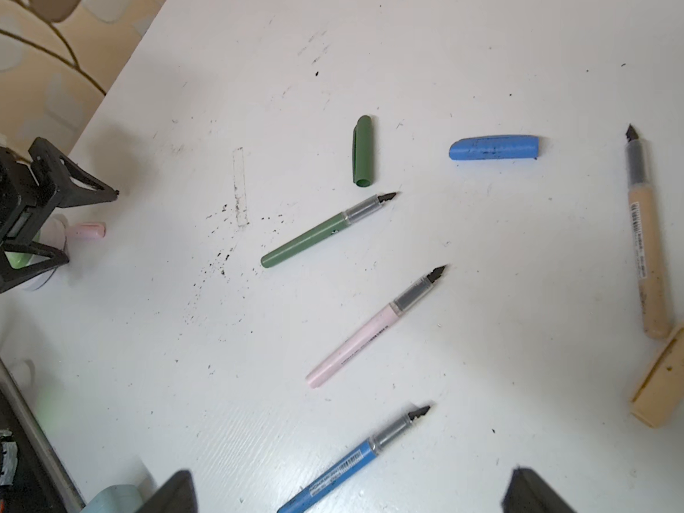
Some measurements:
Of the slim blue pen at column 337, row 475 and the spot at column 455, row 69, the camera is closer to the slim blue pen at column 337, row 475.
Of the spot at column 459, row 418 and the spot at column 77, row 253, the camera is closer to the spot at column 459, row 418.
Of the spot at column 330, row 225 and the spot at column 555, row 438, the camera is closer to the spot at column 555, row 438.
